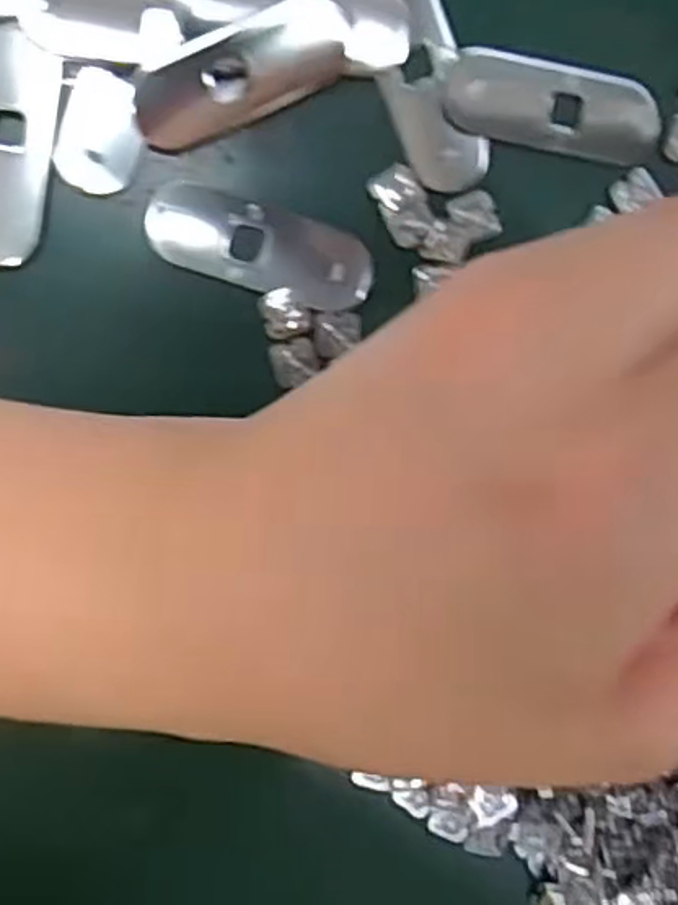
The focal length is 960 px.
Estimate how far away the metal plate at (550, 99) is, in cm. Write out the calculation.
Opposite edges: (439, 83), (662, 131)
Physical size ≈ 5.1 cm
Apparent size = √((662 - 439)² + (131 - 83)²) = 228 px
Depth = focal length · physical size / apparent size = 960 · 5.1 / 228 = 21.5 cm
